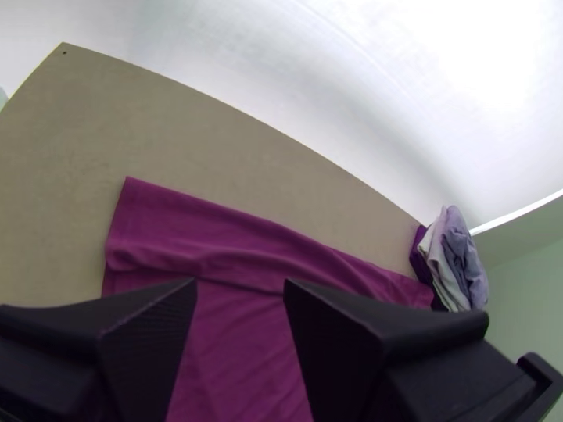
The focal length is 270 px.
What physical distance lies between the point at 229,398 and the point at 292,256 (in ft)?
0.681

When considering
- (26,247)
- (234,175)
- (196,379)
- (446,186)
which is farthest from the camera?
(446,186)

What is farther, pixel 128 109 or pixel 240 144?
pixel 240 144

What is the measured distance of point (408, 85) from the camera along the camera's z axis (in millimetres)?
439

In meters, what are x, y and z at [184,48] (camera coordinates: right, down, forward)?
(-0.153, -0.278, 0.374)

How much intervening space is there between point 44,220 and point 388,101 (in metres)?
0.583

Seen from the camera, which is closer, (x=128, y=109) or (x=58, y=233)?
(x=58, y=233)

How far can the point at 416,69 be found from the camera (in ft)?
1.323

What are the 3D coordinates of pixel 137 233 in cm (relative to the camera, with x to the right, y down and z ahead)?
(-15.5, 2.4, 26.1)

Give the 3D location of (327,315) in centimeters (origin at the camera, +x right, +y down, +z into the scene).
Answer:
(1.3, 2.8, 7.0)

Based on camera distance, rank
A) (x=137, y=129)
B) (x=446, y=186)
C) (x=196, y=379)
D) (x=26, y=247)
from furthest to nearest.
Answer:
(x=446, y=186), (x=137, y=129), (x=196, y=379), (x=26, y=247)

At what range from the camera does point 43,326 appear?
31 mm

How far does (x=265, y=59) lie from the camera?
0.406 meters

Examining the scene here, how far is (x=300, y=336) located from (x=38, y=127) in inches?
14.20

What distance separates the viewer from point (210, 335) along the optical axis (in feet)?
0.895

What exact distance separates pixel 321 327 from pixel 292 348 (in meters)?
0.294

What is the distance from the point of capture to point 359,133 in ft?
1.815

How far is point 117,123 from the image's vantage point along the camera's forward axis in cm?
29.2

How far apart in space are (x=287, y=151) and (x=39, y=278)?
0.422 m

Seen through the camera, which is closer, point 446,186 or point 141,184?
point 141,184

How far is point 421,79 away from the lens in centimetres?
42.0

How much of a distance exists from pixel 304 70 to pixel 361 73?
0.341ft

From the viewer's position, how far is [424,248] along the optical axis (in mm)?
598
